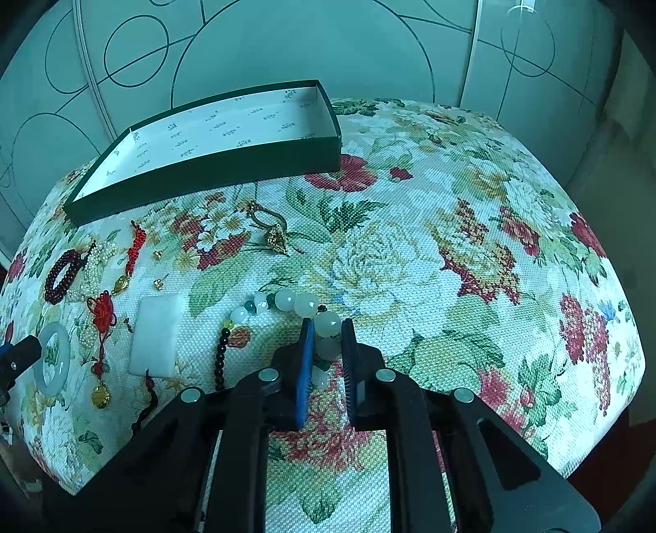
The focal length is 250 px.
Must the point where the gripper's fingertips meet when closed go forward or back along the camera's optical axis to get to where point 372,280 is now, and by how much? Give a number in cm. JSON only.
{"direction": "forward", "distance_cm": 2.1}

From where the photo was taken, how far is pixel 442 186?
20.5cm

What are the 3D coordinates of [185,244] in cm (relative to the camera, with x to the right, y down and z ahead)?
(-10.8, -1.5, 16.9)

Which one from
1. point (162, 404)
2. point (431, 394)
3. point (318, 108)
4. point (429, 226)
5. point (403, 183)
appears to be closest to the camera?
point (431, 394)

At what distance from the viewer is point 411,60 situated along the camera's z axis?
0.320 m

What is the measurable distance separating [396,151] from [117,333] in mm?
297

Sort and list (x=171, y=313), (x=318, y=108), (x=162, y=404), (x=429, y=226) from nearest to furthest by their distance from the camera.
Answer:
1. (x=162, y=404)
2. (x=171, y=313)
3. (x=429, y=226)
4. (x=318, y=108)

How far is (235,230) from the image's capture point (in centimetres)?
17.7

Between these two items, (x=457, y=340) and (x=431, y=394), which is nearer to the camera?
(x=431, y=394)

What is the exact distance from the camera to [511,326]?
5.04 inches

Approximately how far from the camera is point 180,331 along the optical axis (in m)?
0.130

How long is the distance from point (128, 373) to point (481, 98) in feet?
2.211

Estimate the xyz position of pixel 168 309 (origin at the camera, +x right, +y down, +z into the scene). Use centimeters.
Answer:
(-10.1, 2.8, 13.5)

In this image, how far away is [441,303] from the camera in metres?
0.140

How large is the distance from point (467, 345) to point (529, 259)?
0.343 feet

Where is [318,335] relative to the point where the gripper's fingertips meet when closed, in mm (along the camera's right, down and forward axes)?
(-6, -1, -7)

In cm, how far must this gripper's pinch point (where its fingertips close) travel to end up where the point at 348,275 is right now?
3.9

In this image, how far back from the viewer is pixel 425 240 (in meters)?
0.168

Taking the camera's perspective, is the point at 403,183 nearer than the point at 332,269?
No

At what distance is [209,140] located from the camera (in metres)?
0.268

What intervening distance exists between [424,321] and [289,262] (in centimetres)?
9.0

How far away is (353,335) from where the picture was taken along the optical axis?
0.100 m

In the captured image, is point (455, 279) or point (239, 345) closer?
point (239, 345)

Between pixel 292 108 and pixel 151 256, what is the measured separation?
0.912ft

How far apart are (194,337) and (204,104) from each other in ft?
1.168

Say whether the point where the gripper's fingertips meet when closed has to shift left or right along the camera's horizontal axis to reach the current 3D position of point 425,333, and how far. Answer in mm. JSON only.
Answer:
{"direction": "right", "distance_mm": 53}

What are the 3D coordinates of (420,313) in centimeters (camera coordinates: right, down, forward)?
(5.3, 2.8, 13.7)
